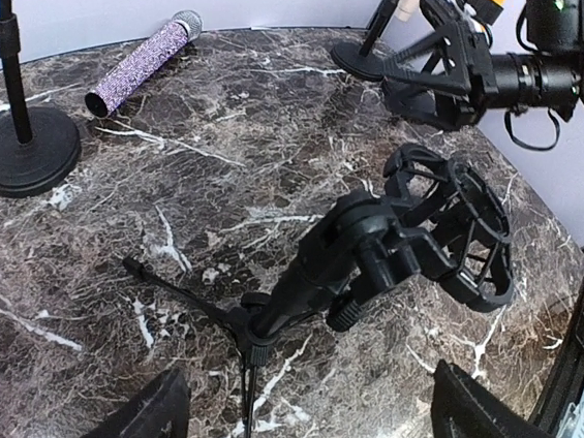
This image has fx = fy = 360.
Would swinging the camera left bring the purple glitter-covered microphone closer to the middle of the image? Yes
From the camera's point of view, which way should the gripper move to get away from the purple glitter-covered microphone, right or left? Right
